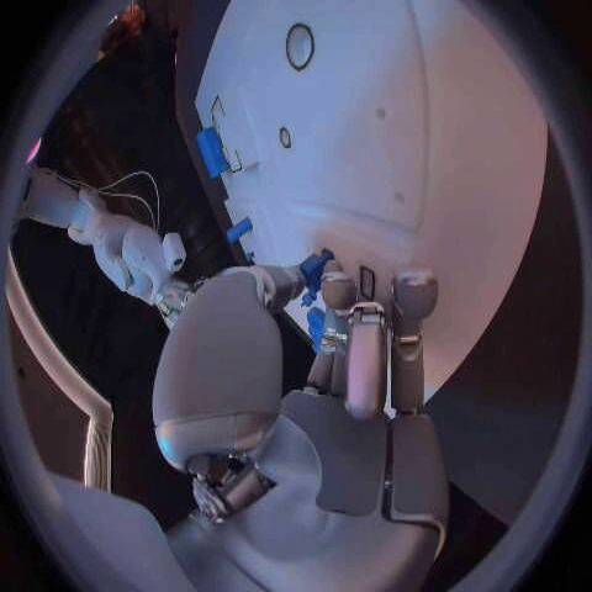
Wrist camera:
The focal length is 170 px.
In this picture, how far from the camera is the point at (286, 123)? It's roughly 9.5 centimetres from the lens.
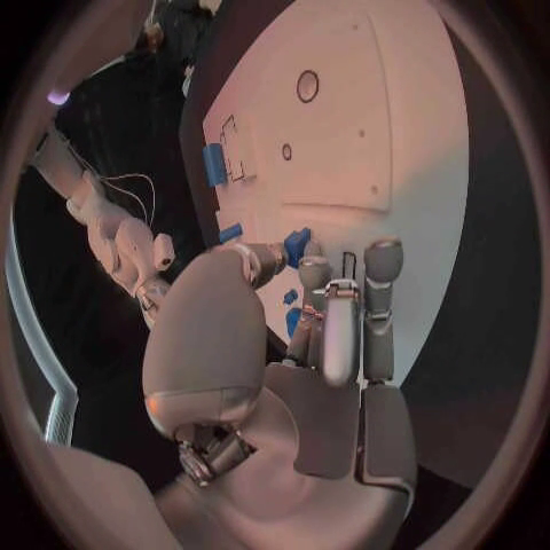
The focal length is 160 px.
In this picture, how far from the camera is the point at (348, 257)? It's roughly 12.5 centimetres from the lens.
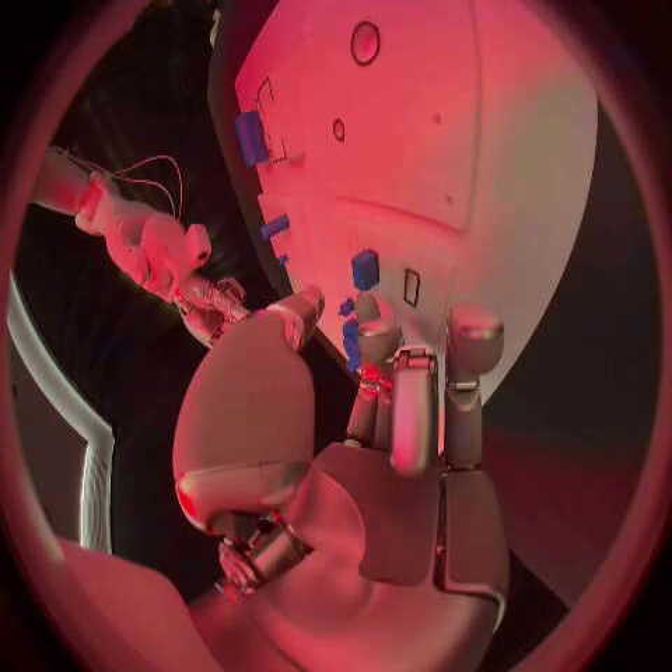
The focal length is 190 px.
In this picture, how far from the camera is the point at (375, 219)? It's roughly 13.0 centimetres from the lens.
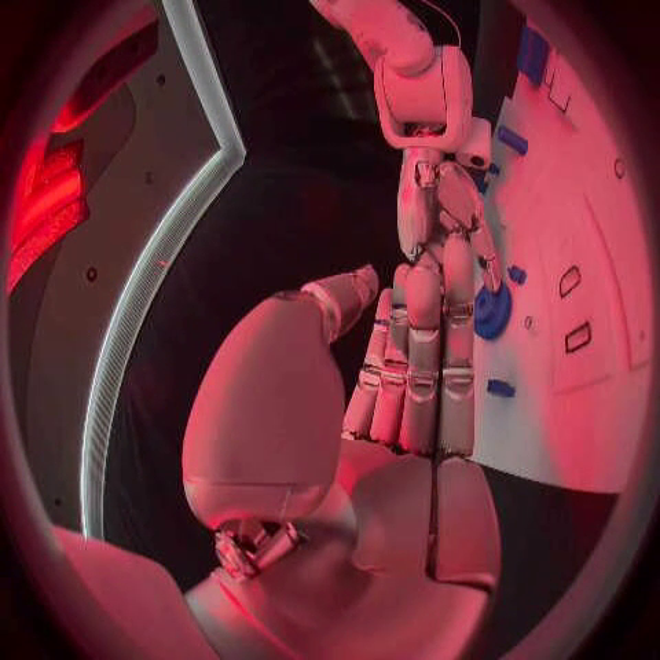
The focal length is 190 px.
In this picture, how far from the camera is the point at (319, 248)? It's roughly 87.7 centimetres from the lens.
